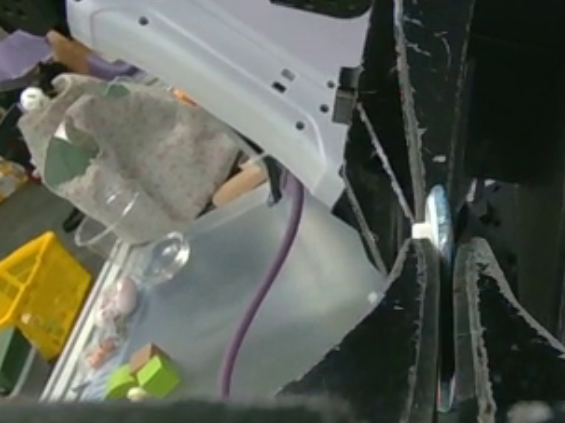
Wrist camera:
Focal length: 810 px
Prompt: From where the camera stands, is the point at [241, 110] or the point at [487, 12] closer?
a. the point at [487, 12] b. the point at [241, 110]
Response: a.

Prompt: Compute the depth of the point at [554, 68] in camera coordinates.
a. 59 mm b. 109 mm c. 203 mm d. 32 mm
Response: c.

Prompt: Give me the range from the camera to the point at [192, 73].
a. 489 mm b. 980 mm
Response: a.

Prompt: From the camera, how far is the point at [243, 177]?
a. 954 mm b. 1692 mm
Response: a.

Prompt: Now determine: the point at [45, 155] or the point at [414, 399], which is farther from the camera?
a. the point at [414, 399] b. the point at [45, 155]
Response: b.

